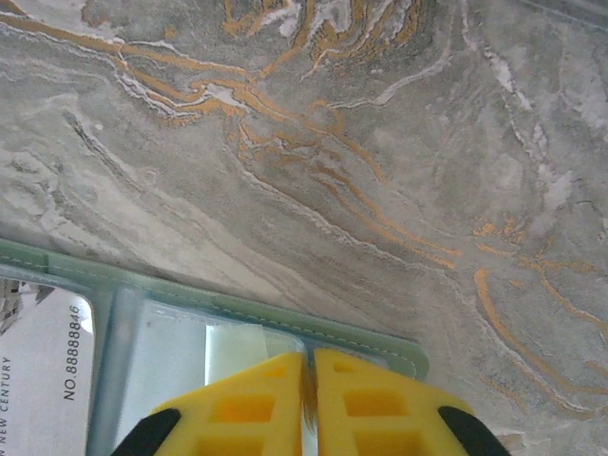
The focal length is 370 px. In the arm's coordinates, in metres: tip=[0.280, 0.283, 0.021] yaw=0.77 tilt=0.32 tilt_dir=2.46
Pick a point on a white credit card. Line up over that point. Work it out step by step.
White credit card: at (47, 337)
Where the gripper would land: (310, 356)
Gap right in the image ≈ -0.064 m
Gap up in the image ≈ 0.010 m
Image right, in the arm's axes = (cos(yaw), sin(yaw)) = (cos(0.77), sin(0.77)) = (0.718, 0.696)
Image up, in the arm's axes = (-sin(yaw), cos(yaw)) = (-0.696, 0.718)
Move = gap right × image right + gap up × image up = -0.064 × (0.718, 0.696) + 0.010 × (-0.696, 0.718) = (-0.053, -0.037) m
Goal = tip + move = (0.280, 0.283) + (-0.053, -0.037) = (0.227, 0.246) m
Length of the move = √((-0.053)² + (-0.037)²) = 0.065 m
Lined up already (within 0.02 m)? 0.065 ≥ 0.02, so no
